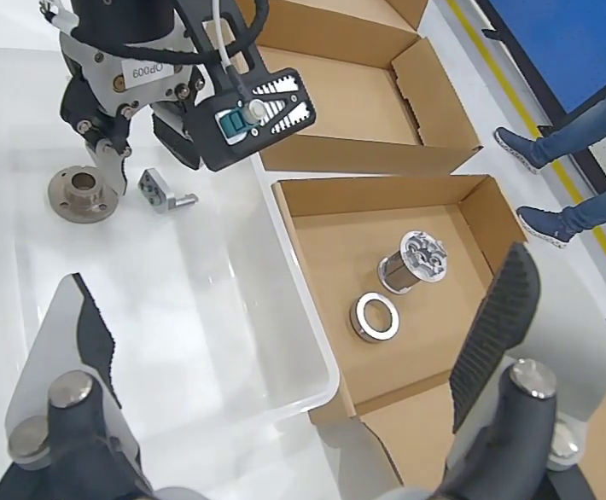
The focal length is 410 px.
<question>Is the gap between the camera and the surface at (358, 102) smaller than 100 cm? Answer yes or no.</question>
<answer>Yes.</answer>
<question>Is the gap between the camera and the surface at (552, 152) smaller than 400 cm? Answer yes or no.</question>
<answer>Yes.</answer>
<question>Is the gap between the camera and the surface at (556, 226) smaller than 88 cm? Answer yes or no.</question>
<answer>No.</answer>
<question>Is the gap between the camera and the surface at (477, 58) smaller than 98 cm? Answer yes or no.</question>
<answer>No.</answer>
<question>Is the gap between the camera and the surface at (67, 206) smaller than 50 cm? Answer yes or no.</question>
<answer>Yes.</answer>
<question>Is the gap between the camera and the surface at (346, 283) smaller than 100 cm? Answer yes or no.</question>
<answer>Yes.</answer>
